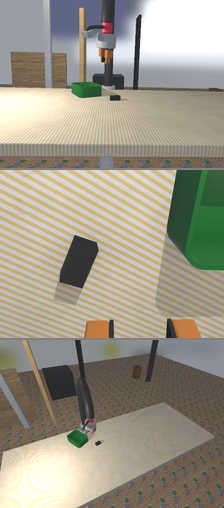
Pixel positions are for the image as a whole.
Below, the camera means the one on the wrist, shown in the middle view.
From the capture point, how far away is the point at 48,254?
29.4cm

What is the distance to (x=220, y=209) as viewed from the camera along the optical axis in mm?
295

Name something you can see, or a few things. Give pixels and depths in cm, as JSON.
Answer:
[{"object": "block", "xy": [78, 262], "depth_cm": 27.9}]

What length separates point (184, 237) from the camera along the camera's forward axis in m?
0.254

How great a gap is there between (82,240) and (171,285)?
0.124 m

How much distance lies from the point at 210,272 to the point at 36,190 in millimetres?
216

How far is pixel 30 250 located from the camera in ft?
0.949

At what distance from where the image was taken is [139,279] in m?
0.324

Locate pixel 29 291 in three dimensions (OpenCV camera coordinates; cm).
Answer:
(-9.2, 4.2, 31.1)

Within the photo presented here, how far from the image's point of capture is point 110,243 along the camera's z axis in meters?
0.298

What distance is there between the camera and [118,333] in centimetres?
35.5

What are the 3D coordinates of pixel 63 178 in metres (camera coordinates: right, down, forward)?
(-0.046, -0.071, 0.262)

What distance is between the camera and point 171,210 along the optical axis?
286mm

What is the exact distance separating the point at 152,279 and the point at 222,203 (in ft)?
0.370

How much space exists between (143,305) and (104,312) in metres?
0.048
